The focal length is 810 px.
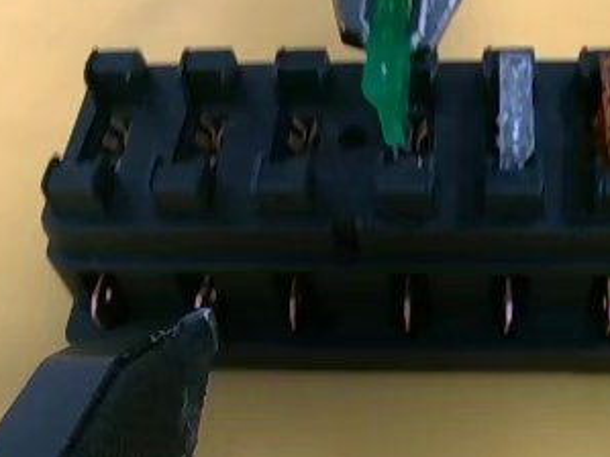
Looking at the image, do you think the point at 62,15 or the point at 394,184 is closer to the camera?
the point at 394,184

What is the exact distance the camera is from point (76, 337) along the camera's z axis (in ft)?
0.43

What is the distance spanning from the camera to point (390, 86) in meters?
0.10

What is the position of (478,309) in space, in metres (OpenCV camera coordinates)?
(0.026, 0.012, 0.119)

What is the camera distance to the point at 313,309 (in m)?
0.12

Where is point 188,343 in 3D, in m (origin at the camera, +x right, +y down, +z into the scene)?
(-0.014, 0.014, 0.098)

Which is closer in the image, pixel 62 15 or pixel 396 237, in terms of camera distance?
pixel 396 237

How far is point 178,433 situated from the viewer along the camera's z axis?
0.09m

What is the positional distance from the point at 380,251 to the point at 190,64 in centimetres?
4.5

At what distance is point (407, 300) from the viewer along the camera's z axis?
0.393ft

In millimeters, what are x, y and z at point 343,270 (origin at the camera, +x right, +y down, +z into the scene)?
(6, 6, 118)

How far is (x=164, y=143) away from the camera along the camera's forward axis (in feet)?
0.43

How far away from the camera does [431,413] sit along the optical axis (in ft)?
0.41

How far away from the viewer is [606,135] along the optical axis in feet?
0.36

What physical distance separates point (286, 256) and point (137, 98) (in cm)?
3.9

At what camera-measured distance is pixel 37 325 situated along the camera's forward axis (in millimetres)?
147

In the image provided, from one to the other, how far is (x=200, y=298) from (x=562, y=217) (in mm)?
57

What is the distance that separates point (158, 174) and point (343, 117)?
0.03 metres

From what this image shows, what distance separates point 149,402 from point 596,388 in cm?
7.3

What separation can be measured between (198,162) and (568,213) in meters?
0.05
